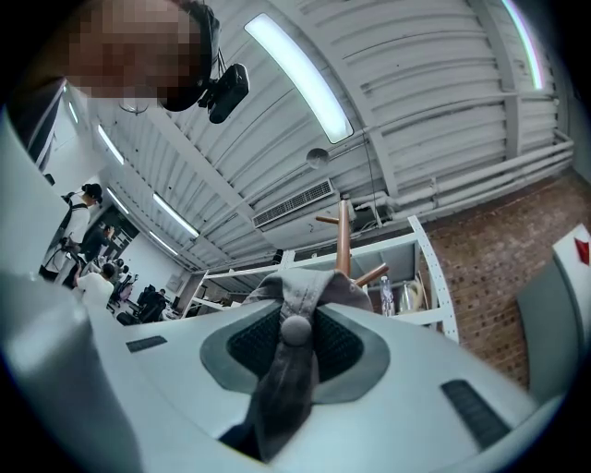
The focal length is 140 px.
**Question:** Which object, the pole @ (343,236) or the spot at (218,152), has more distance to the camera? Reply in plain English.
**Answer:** Measured from the camera, the farther of the pole @ (343,236) and the spot at (218,152) is the spot at (218,152).

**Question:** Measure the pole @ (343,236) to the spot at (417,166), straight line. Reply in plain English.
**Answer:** The estimated distance from the spot at (417,166) to the pole @ (343,236) is 5.4 feet.

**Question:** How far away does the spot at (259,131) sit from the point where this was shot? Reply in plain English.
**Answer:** The scene depth at the spot at (259,131) is 4.4 feet.

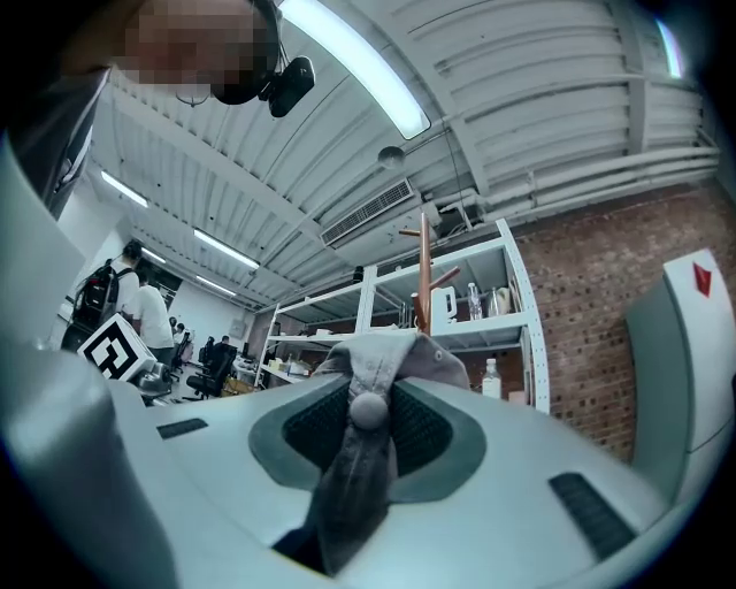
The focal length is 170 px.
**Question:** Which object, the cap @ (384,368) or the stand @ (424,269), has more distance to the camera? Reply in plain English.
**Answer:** Measured from the camera, the farther of the cap @ (384,368) and the stand @ (424,269) is the stand.

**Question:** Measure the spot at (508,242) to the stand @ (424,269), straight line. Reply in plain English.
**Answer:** The estimated distance from the stand @ (424,269) to the spot at (508,242) is 2.1 feet.

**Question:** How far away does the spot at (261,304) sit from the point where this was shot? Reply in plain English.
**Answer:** The scene depth at the spot at (261,304) is 16.7 feet.

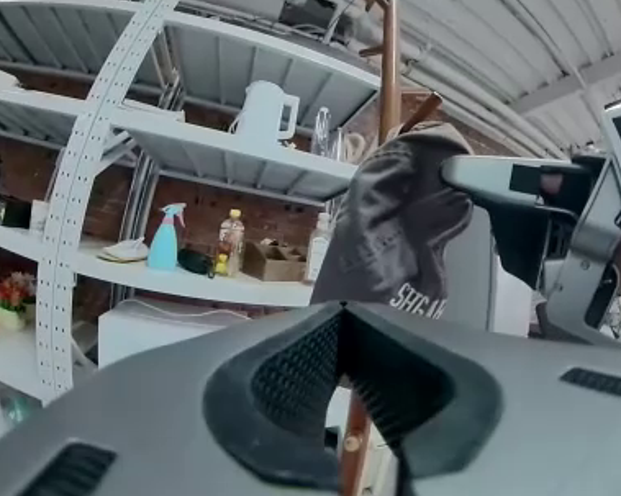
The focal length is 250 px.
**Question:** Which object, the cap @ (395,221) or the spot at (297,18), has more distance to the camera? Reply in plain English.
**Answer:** Measured from the camera, the farther of the cap @ (395,221) and the spot at (297,18) is the spot at (297,18).

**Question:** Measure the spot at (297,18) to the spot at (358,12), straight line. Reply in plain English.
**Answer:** The estimated distance from the spot at (358,12) to the spot at (297,18) is 1.5 feet.

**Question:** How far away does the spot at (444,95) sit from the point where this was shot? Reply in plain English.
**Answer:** The scene depth at the spot at (444,95) is 5.1 feet.

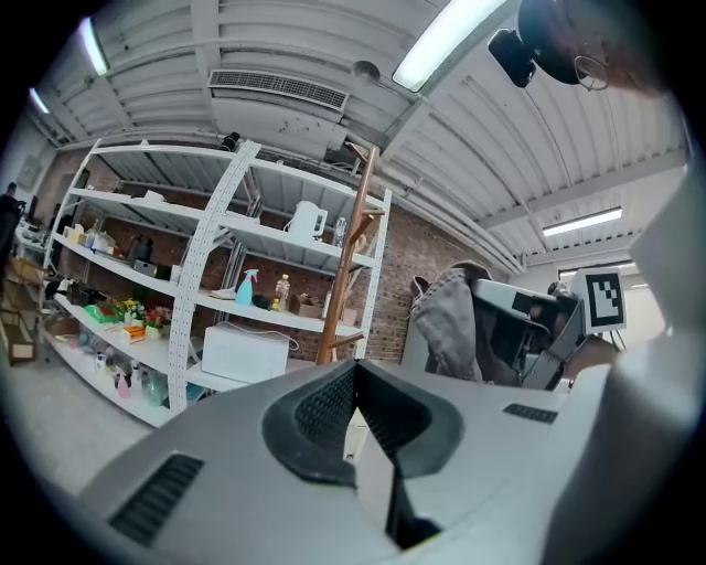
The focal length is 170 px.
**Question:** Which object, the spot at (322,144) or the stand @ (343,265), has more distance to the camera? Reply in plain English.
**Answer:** Measured from the camera, the farther of the spot at (322,144) and the stand @ (343,265) is the spot at (322,144).

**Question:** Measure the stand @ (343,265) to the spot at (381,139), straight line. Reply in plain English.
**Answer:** The estimated distance from the spot at (381,139) to the stand @ (343,265) is 6.0 feet.

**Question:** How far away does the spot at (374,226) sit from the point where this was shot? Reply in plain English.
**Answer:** The scene depth at the spot at (374,226) is 6.0 feet.

